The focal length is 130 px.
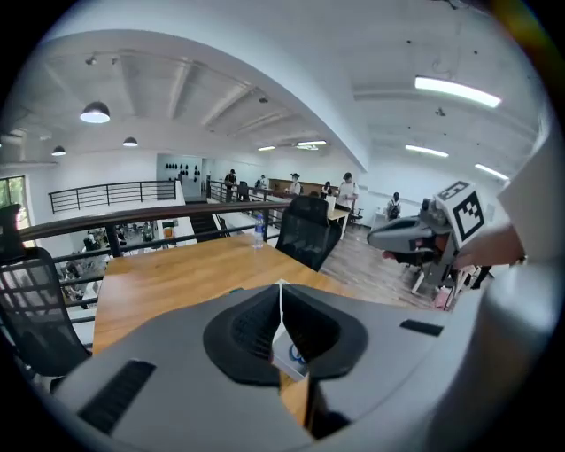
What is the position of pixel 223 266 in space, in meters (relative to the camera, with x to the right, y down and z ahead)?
(-0.311, 0.215, 0.657)

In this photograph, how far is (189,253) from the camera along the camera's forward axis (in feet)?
2.277

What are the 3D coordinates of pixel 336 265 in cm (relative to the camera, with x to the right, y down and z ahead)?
(94.2, 69.8, 221.3)

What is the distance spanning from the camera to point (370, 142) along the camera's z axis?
388.4 cm

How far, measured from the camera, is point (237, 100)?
8.990 ft

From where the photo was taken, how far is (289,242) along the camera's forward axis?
3.539 feet

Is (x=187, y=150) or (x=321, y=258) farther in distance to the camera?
(x=187, y=150)

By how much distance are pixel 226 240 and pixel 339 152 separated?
582.8 centimetres

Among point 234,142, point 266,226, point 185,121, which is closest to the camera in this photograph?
point 266,226

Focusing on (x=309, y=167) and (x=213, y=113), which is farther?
(x=309, y=167)

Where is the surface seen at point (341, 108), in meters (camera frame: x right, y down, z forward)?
(1.073, -2.117, 1.808)

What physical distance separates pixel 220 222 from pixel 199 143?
3.507m

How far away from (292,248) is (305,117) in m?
1.697

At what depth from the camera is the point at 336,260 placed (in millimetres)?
2400

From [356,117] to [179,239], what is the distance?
158.27 inches

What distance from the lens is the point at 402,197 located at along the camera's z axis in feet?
12.908

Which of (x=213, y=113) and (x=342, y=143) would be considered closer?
(x=342, y=143)

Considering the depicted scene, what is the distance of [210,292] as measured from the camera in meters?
0.480

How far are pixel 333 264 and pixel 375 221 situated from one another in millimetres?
3846

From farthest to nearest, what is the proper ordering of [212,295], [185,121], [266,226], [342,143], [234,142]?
1. [234,142]
2. [185,121]
3. [342,143]
4. [266,226]
5. [212,295]

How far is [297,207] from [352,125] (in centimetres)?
282.4

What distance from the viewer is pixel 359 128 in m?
2.673

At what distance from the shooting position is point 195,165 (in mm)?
5095
